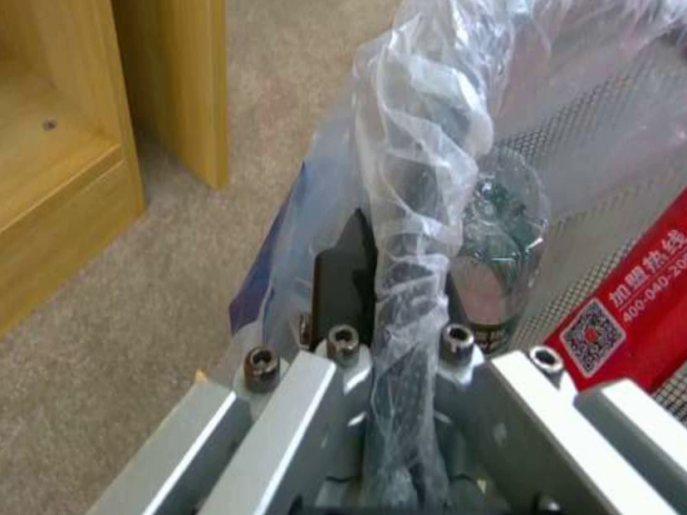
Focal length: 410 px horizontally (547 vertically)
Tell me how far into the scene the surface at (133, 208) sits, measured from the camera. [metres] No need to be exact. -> 0.48 m
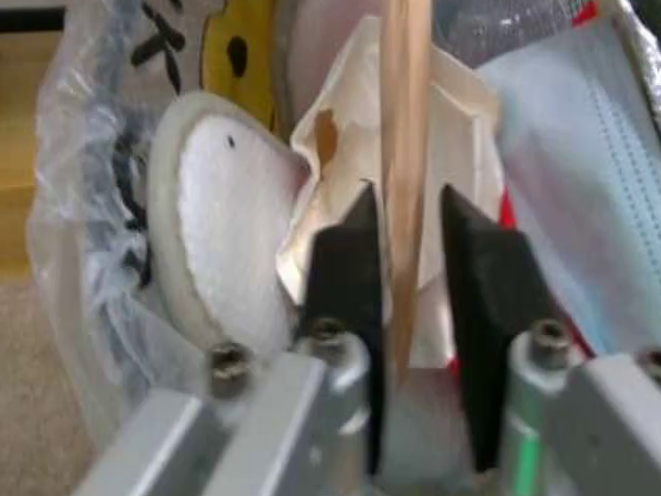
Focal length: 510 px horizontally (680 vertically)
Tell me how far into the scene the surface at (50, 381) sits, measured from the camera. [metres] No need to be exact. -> 0.58 m
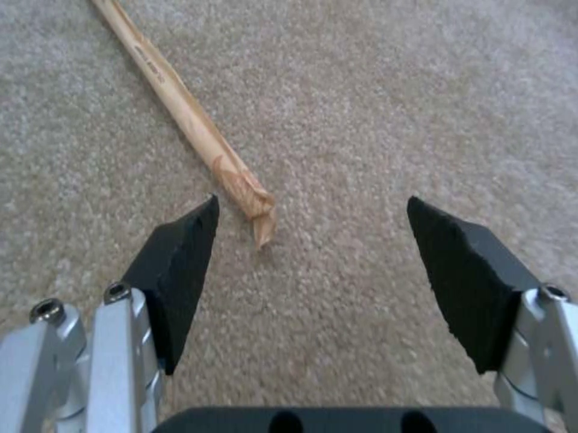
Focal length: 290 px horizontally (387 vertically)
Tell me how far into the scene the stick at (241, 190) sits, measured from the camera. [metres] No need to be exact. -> 0.17 m
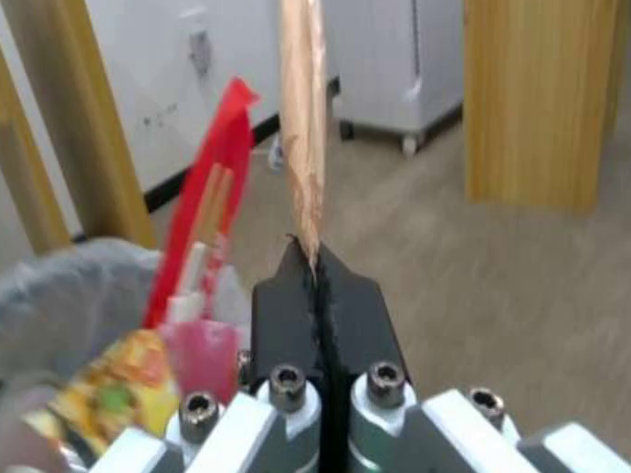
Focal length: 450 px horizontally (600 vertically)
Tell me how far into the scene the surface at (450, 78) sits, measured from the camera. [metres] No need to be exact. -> 1.26 m
